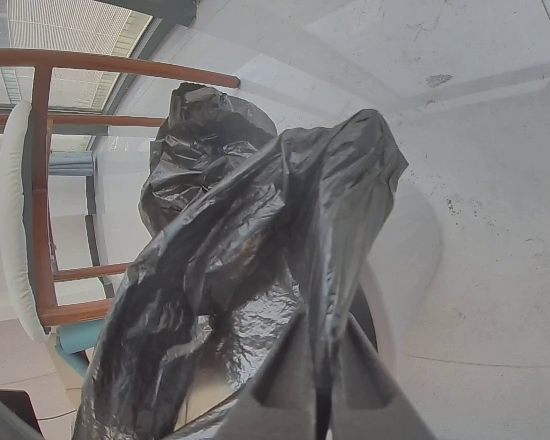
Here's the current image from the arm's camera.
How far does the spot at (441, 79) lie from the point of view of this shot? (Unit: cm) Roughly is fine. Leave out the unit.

24

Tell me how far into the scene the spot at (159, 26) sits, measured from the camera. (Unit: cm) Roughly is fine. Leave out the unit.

75

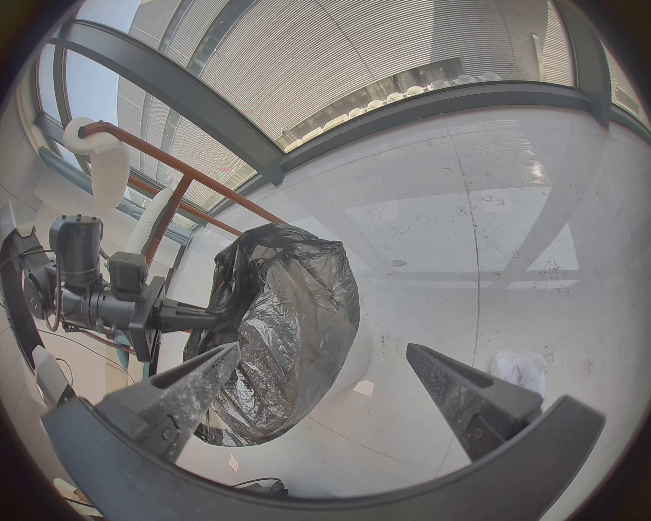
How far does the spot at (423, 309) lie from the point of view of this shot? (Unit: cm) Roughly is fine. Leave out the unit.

29

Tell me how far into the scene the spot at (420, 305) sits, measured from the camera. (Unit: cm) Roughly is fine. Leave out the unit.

30

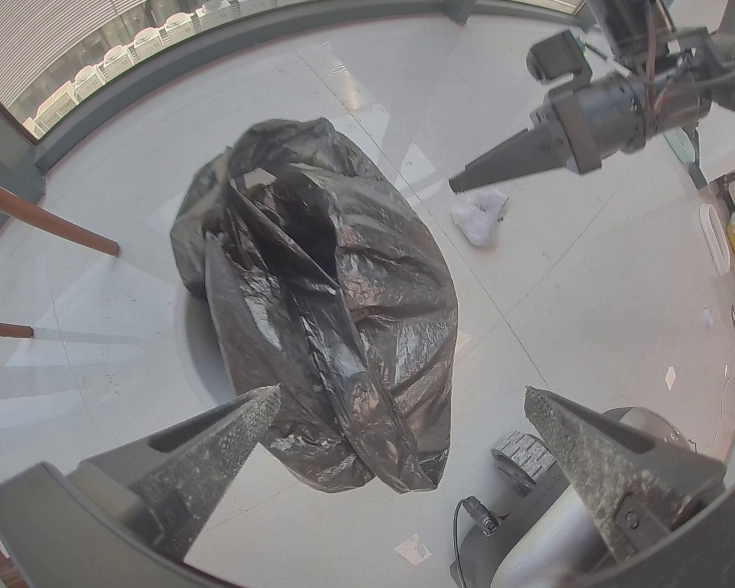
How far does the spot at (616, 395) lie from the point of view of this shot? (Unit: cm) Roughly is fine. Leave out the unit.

48

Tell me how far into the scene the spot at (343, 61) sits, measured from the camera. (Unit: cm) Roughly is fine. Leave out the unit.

50

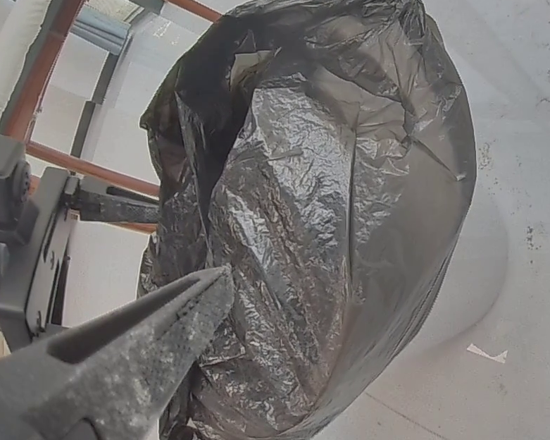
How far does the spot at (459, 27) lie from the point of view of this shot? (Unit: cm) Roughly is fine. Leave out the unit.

35

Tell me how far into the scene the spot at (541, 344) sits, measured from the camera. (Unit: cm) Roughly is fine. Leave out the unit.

27

